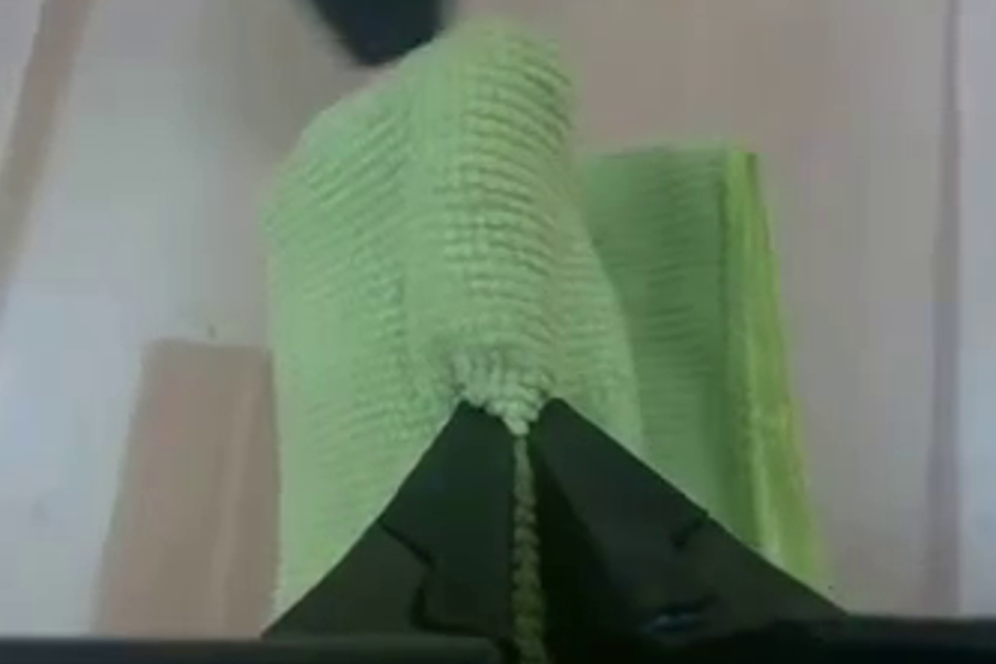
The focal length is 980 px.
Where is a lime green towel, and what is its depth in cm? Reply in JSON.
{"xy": [506, 276], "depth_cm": 10.8}
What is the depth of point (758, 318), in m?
0.137
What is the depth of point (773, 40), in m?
0.160
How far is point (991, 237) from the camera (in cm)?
14.2
